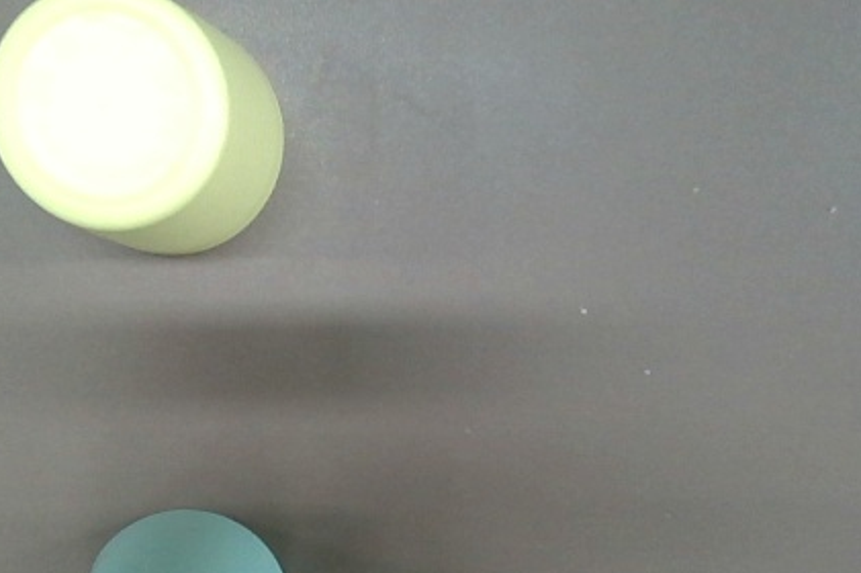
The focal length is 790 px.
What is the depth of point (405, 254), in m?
0.270
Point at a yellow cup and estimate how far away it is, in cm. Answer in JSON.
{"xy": [138, 123], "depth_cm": 18.2}
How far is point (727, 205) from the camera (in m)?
0.268
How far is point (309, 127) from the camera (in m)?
0.262
